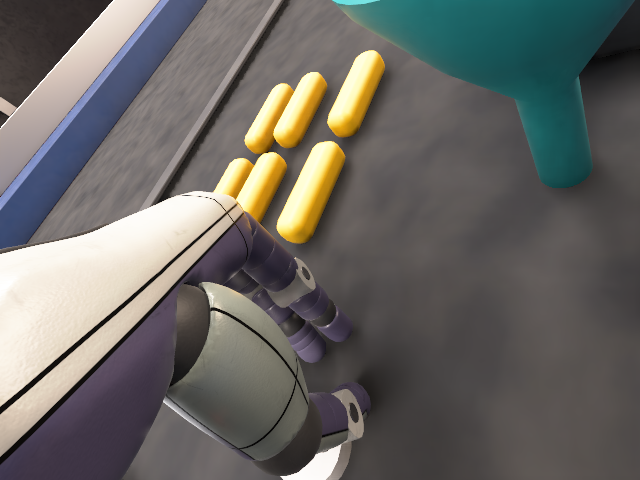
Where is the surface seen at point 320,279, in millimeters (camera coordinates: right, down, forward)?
(0, 23, 217)

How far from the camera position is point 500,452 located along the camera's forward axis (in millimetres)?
125

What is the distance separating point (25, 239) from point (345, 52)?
2.503 feet

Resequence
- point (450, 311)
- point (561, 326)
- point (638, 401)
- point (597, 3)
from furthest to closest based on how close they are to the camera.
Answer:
point (450, 311)
point (561, 326)
point (638, 401)
point (597, 3)

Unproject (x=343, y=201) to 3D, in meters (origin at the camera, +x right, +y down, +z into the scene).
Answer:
(0.015, -0.025, 0.242)

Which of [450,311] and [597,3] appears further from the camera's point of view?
[450,311]

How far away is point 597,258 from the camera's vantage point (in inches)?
5.46

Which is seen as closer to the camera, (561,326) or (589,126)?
(561,326)

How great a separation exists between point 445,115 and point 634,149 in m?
0.100

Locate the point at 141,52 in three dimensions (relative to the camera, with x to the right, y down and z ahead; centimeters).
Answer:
(-43.6, -45.8, 91.1)

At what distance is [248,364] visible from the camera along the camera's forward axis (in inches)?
3.24

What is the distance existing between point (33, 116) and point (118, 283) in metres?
1.089

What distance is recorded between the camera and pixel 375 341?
0.175m

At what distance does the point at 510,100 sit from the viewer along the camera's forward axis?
0.203 meters

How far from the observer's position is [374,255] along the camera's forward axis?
203mm

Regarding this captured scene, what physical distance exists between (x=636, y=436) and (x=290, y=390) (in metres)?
0.103

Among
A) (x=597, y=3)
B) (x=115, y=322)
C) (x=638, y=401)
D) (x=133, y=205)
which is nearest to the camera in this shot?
(x=115, y=322)

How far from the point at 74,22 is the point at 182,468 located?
2695 millimetres

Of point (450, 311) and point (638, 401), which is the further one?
point (450, 311)

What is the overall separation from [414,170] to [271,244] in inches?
4.50

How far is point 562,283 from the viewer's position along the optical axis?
0.463ft

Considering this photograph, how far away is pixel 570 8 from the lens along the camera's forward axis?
0.080m

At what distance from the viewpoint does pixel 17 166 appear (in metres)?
0.870
